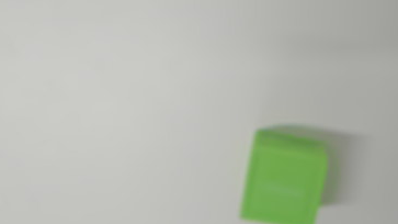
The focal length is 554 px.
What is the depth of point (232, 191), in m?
0.439
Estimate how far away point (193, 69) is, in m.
0.413
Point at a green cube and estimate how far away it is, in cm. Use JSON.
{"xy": [286, 179], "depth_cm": 38.1}
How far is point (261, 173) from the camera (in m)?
0.379
